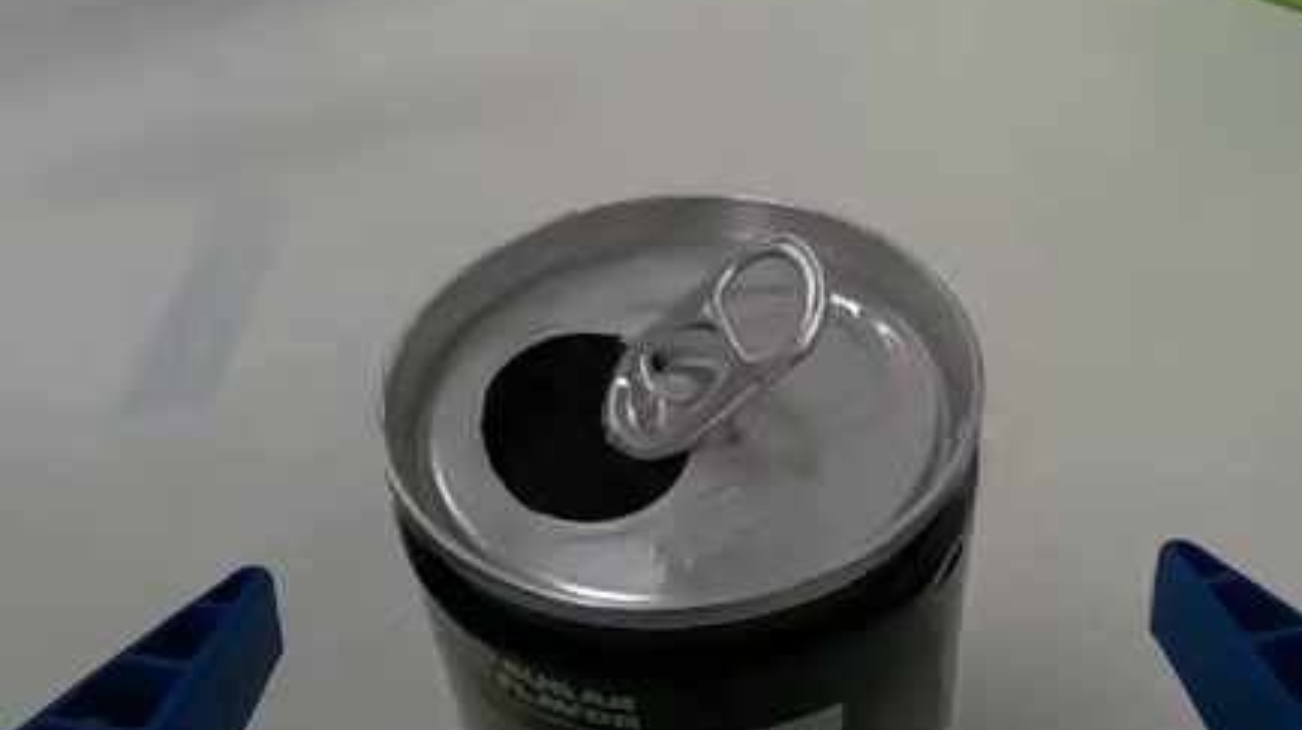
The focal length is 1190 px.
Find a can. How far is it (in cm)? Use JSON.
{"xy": [693, 698], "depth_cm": 8.9}
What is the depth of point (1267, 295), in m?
0.266
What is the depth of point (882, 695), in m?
0.096
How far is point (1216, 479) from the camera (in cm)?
22.3
